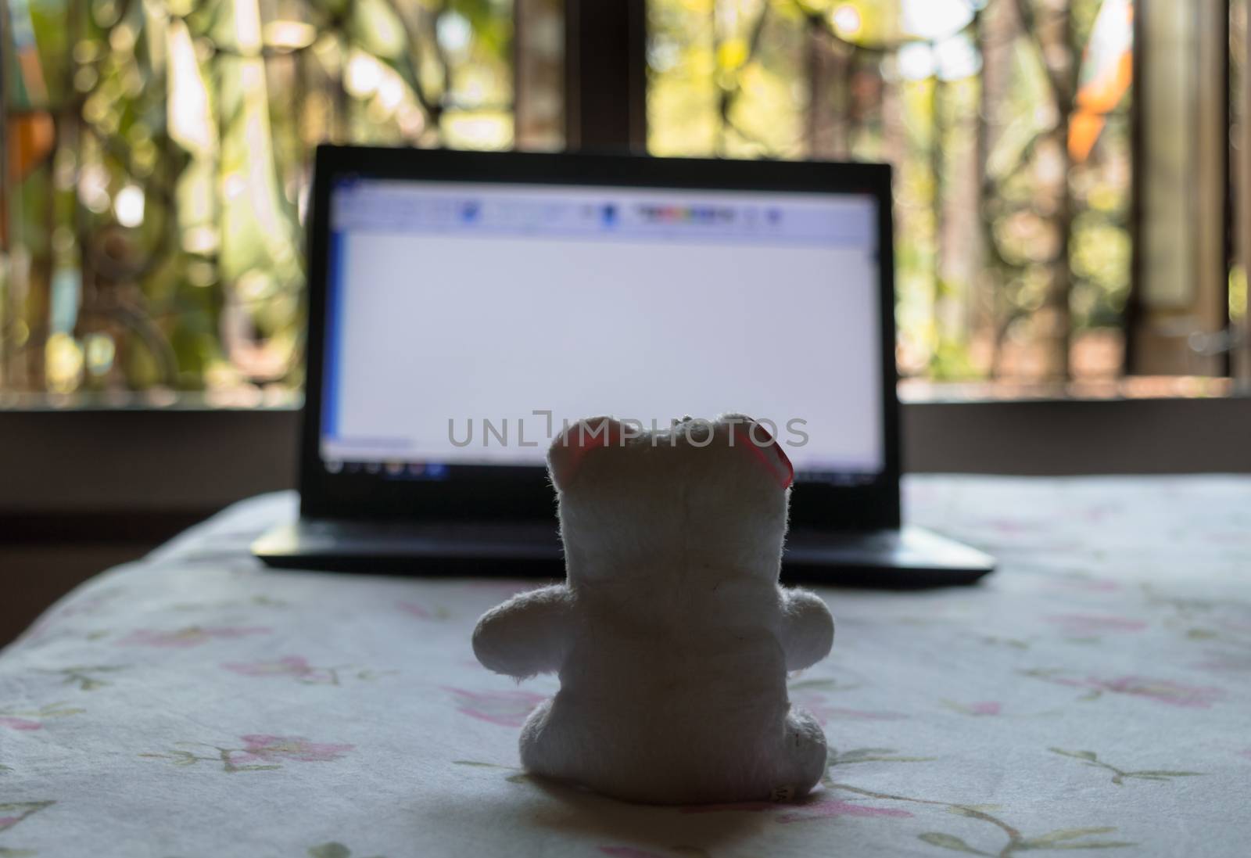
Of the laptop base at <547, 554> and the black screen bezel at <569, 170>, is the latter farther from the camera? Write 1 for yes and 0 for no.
1
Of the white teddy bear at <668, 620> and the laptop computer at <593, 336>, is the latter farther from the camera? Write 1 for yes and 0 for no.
1
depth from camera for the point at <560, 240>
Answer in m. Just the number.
0.995
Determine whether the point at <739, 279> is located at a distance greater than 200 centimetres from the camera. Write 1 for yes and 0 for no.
0
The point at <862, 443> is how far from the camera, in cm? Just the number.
96.4
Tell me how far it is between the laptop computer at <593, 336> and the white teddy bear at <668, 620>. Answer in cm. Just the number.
43.6
